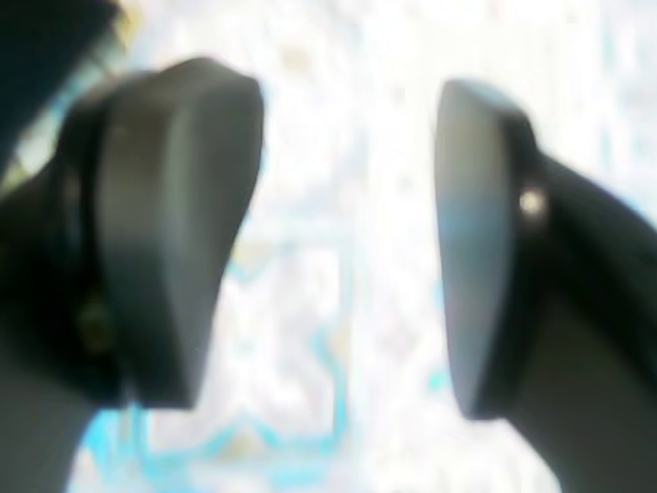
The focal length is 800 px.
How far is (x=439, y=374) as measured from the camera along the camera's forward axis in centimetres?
30.4

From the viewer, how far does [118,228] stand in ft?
0.28

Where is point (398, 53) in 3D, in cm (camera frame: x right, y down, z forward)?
(2.6, -7.3, 29.5)

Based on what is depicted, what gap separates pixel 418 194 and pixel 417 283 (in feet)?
0.11

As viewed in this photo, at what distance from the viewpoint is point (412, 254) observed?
0.984ft

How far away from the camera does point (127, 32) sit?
0.27m

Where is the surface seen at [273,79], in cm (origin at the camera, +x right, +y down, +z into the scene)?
(-2.0, -6.0, 28.2)

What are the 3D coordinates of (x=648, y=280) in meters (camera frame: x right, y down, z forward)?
(0.031, 0.003, 0.078)

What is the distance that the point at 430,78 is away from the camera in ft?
0.98

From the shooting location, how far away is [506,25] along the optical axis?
30.7 cm

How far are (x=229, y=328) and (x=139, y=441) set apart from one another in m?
0.05

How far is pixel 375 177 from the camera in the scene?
29.5 cm

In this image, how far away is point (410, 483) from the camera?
0.996 feet

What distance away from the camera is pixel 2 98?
0.25 m

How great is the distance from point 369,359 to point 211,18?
135 mm

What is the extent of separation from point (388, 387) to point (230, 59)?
0.433 ft
